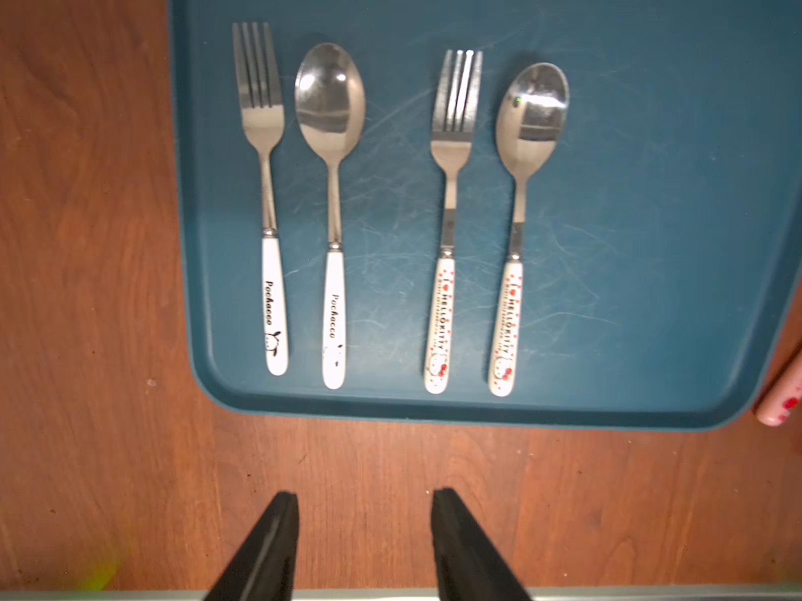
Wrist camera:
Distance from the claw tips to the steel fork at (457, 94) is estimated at 190 millimetres.
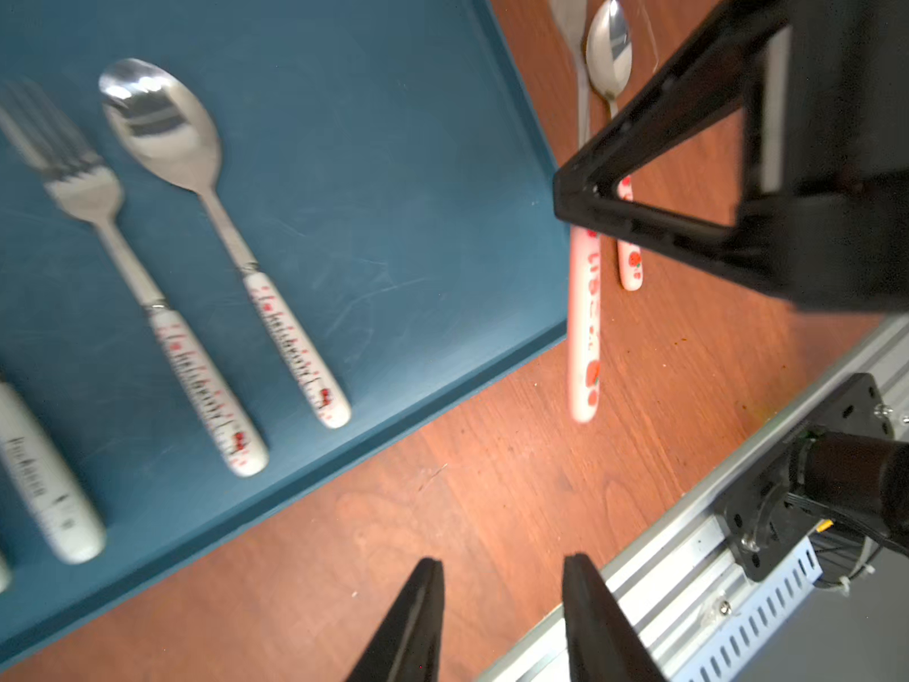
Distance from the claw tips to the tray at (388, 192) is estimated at 187 millimetres.
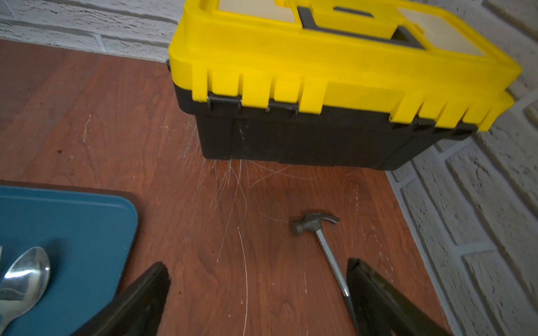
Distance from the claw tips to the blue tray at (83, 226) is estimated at 231 millimetres.
